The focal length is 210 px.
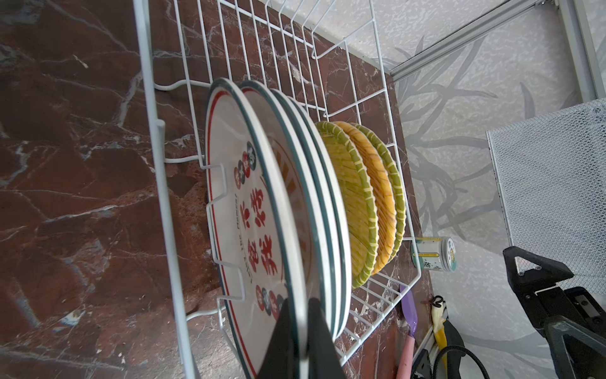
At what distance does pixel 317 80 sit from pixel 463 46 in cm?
50.8

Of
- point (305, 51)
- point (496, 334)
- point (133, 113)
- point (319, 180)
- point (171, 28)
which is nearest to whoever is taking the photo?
point (319, 180)

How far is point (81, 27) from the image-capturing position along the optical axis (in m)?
0.194

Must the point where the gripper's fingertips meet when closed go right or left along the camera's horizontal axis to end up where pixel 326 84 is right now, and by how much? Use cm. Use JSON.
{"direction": "right", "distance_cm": 5.0}

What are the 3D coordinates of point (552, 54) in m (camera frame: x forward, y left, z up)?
(0.498, -0.587, 0.294)

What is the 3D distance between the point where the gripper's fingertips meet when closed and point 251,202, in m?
0.076

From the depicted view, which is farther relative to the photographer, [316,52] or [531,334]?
[531,334]

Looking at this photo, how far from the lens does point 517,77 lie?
542 millimetres

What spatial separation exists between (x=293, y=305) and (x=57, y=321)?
209 millimetres

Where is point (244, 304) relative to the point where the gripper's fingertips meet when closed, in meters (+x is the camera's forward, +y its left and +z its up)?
(0.074, 0.046, -0.036)

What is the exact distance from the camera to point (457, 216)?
0.660 m

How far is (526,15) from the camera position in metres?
0.519

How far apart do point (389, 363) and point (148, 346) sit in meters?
0.458

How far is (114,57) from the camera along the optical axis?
207mm

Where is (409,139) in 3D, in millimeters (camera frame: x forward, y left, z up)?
(738, -371, 159)

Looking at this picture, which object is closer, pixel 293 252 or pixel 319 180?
pixel 293 252

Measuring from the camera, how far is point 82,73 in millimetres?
190

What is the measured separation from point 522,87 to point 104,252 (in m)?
0.860

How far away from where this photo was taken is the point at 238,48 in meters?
0.304

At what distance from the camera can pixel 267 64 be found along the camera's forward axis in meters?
0.337

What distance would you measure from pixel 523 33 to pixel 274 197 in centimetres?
80.5

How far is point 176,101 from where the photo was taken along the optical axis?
23.9 centimetres

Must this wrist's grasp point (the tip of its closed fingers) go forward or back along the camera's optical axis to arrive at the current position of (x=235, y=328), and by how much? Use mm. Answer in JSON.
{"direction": "forward", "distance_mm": 78}

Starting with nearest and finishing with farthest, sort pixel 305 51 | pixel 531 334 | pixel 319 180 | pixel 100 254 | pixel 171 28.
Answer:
pixel 319 180 < pixel 100 254 < pixel 171 28 < pixel 305 51 < pixel 531 334

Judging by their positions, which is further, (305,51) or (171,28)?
(305,51)

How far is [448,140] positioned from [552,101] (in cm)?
21.5

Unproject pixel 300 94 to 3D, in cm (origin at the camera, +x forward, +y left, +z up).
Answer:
(37.8, 0.3, 15.7)
